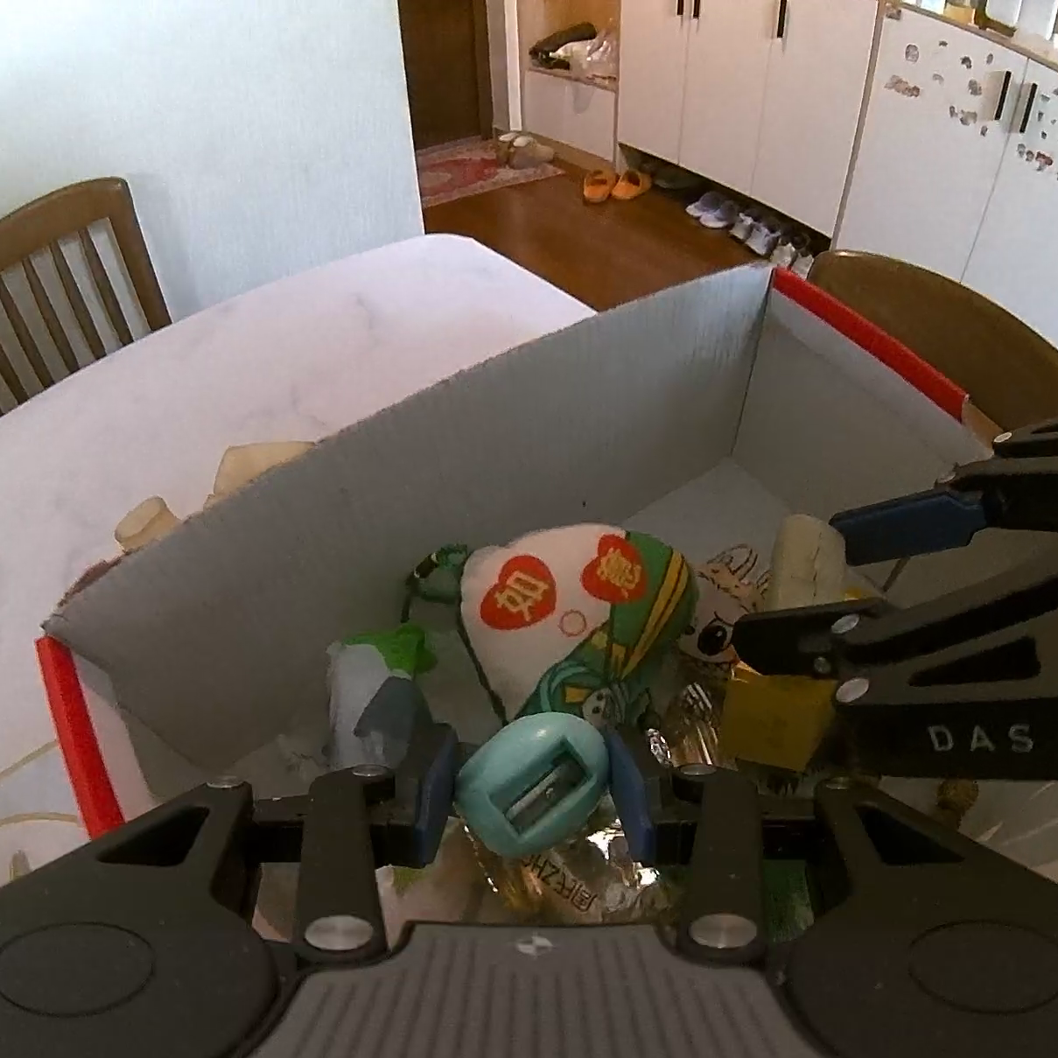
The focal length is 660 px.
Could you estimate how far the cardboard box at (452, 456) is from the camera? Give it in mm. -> Roughly 198mm.
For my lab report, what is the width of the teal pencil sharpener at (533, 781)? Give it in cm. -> The teal pencil sharpener at (533, 781): about 3.6cm.
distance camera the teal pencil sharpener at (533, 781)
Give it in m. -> 0.142m, roughly.
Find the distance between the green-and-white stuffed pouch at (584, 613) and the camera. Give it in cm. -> I'd say 17.9cm.
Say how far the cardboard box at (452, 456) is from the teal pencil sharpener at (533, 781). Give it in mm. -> approx 103mm
